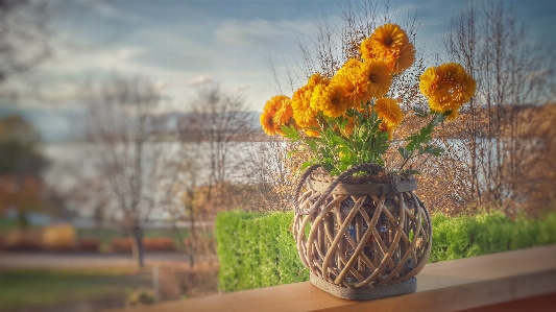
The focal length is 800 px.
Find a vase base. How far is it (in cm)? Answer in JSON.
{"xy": [365, 291], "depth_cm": 107.2}
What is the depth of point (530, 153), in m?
1.364
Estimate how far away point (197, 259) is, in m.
1.096
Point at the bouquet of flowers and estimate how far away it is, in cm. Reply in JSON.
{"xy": [366, 108], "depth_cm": 106.7}
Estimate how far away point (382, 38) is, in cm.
106.7
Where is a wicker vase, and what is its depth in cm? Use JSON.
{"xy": [361, 232], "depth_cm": 104.6}
